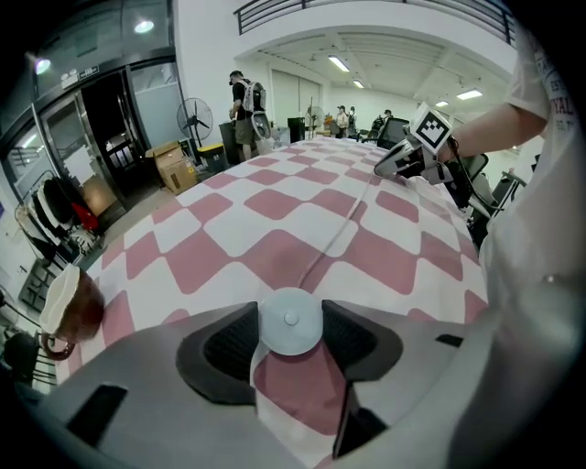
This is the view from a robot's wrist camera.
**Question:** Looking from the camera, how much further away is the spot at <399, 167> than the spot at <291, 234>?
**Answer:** 2.2 inches

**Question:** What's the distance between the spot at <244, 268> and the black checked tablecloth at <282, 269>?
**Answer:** no black checked tablecloth visible

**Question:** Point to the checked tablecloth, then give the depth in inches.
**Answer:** <274, 206>, 8.9 inches

